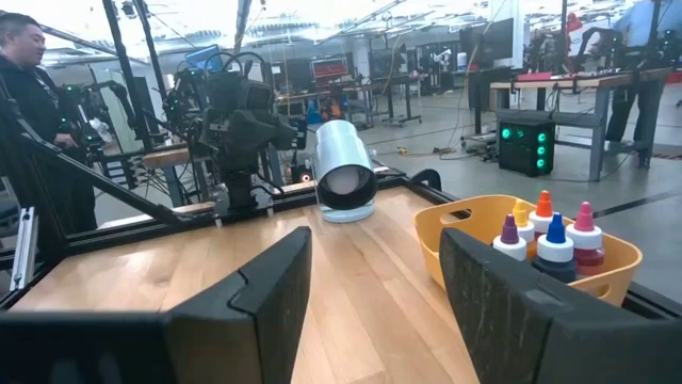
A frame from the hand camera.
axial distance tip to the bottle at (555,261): 0.159 m
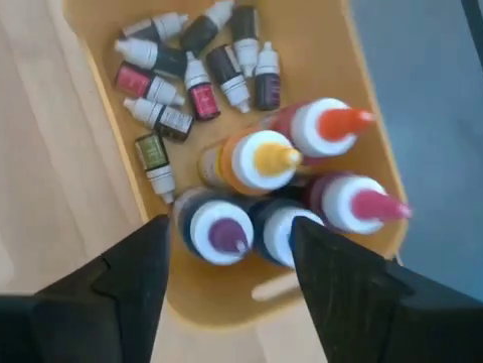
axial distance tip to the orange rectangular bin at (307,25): 0.129 m
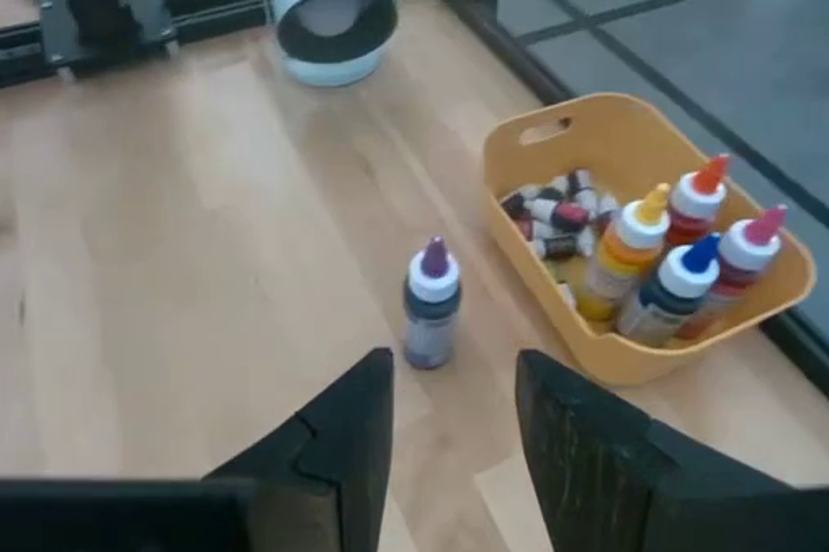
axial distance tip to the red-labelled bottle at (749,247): 0.198 m
